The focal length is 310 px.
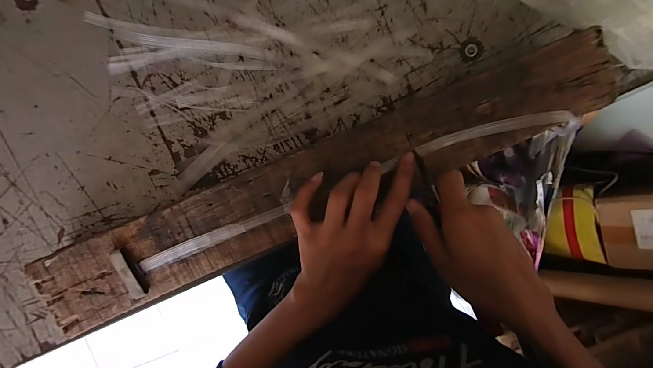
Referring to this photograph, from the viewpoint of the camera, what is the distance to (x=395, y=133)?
26.0cm

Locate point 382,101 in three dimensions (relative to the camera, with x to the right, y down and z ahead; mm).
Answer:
(55, -81, 305)

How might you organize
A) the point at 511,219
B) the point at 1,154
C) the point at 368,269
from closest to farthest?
1. the point at 368,269
2. the point at 1,154
3. the point at 511,219

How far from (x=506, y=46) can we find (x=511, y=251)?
20.7 centimetres

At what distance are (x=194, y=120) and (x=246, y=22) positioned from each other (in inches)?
4.14

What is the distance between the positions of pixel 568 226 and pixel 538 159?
0.716 feet

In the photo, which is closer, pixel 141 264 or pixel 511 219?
pixel 141 264

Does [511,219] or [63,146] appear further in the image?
[511,219]

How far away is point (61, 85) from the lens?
0.29 m

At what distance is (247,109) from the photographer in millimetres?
299

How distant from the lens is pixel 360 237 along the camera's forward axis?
0.24m

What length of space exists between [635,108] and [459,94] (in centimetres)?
94.3

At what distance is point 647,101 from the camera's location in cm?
81.2

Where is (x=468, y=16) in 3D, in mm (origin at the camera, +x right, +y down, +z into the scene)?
(138, -163, 300)

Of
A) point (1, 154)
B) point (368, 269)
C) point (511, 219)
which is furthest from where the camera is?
point (511, 219)

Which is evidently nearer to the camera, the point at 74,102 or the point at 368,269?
the point at 368,269

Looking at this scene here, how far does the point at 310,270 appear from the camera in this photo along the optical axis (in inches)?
10.35

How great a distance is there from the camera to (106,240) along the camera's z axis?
0.836 feet

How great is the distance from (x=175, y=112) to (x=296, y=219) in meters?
0.16

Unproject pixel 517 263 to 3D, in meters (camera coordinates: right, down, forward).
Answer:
(0.135, 0.056, 0.219)

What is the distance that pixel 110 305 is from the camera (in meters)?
0.26

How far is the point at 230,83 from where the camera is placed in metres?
0.29

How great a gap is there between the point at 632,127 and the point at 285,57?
1056 millimetres
